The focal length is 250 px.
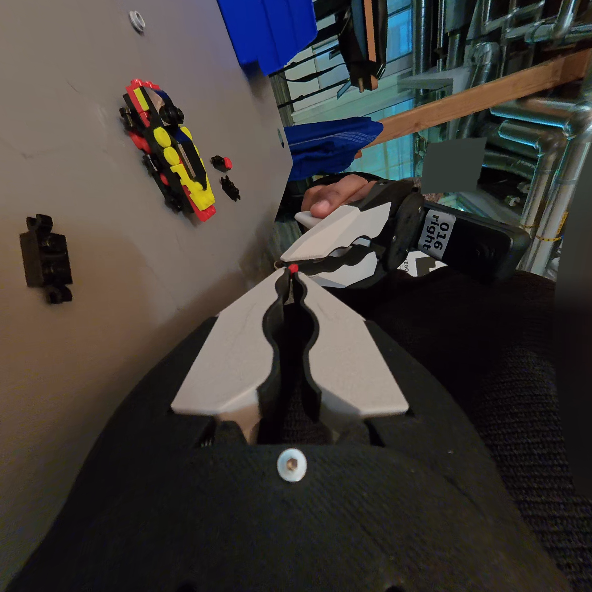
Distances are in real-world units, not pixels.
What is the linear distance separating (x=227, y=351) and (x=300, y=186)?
6.103ft

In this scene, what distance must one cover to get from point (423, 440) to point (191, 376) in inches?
2.48

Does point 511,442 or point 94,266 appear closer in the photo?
point 94,266

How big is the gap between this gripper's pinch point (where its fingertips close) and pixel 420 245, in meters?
0.157

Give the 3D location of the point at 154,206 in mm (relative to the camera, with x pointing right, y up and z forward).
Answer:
(-74, 47, 130)

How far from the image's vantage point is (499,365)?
0.203 meters

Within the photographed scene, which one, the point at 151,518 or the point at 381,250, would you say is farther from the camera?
the point at 381,250

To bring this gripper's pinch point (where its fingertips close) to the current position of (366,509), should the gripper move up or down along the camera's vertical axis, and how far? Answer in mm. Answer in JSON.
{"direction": "down", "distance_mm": 53}

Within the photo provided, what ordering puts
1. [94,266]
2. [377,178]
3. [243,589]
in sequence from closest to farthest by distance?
[243,589] < [94,266] < [377,178]

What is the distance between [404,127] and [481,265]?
289.2 cm

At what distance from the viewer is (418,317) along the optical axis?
294 millimetres

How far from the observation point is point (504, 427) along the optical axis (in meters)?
0.167

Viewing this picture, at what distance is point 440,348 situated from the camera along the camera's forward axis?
241 mm

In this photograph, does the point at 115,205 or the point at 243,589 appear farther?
the point at 115,205

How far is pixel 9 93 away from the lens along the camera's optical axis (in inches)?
3.09

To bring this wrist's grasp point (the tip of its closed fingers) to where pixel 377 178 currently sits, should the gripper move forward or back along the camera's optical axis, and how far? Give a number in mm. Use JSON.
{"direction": "forward", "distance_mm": 125}

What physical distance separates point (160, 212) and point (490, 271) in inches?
9.08

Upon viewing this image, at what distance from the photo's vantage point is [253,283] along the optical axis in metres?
0.233

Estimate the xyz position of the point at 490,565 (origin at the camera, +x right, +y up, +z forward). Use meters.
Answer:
(0.030, -0.042, 0.039)

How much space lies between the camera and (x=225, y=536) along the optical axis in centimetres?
4.1

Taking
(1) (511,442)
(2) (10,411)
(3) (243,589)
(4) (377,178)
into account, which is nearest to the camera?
(3) (243,589)

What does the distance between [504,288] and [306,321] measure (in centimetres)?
28.9

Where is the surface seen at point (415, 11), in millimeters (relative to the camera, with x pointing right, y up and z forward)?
(1887, 4492, 3922)

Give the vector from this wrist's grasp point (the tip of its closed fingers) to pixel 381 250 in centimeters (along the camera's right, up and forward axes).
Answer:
(7.6, 2.6, 6.7)

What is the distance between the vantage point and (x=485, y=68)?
9.385 feet

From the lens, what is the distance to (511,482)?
0.147 meters

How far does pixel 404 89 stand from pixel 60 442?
6.223m
